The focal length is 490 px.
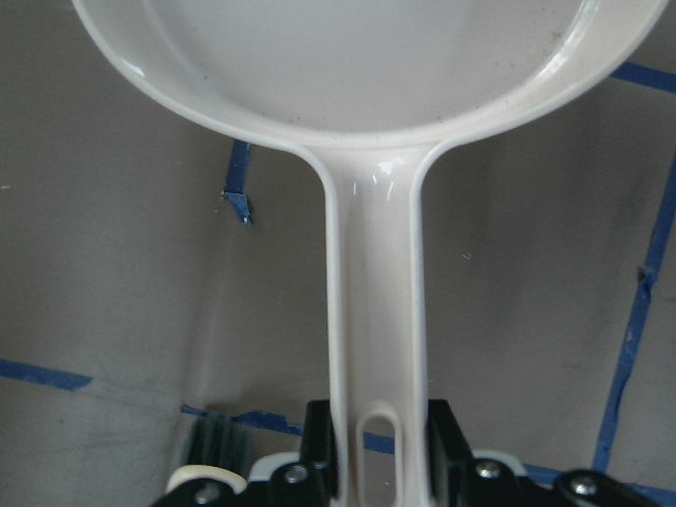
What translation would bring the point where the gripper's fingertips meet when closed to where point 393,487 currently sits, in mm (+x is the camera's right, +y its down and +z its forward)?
(19, 75, 120)

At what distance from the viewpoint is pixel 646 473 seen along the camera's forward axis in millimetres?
298

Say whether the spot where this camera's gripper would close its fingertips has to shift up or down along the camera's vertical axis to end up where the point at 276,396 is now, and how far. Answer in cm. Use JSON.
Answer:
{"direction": "down", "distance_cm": 2.4}

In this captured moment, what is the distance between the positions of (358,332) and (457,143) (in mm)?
70

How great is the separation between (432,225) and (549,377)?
0.115 meters

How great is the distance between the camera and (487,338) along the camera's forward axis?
284 millimetres

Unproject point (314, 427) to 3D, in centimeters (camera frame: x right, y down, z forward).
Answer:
(-0.7, 4.9, 14.0)

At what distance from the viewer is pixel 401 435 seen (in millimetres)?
153

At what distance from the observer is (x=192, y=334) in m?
0.279

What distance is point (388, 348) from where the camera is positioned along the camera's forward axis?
15.6 centimetres

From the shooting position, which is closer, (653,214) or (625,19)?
(625,19)

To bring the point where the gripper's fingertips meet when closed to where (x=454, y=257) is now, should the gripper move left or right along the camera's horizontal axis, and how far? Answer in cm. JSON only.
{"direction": "right", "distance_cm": 5.3}

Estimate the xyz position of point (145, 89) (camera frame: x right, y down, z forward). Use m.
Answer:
(-0.062, -0.053, 0.156)

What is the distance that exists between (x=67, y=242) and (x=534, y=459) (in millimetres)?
299

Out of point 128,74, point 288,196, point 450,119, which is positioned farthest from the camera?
point 288,196

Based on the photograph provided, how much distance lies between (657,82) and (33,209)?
35.3cm

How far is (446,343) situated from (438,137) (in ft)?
0.499

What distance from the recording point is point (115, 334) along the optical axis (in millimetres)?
278

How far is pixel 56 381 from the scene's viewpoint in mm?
278

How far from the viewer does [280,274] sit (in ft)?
0.905

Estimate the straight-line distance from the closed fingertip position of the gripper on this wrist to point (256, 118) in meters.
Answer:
0.120

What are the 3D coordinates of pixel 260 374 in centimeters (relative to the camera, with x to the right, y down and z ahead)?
(-4.5, 6.9, 28.2)

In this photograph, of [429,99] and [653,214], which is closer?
[429,99]

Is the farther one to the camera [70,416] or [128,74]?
[70,416]

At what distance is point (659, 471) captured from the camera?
0.978 ft

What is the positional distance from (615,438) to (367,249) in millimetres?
236

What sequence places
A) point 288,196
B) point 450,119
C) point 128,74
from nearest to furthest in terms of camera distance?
point 128,74 < point 450,119 < point 288,196
